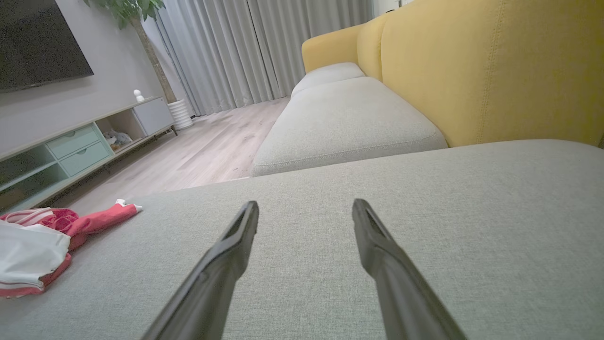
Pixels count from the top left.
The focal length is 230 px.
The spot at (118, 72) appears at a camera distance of 2.60 m.
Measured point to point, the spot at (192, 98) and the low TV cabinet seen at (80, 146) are 2.31 m apart.
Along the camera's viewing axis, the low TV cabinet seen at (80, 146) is 1.84 m out.
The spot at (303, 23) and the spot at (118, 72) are 2.40 m apart.
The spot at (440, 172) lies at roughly 0.36 m from the camera.
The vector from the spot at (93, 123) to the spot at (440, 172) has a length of 2.62 m.
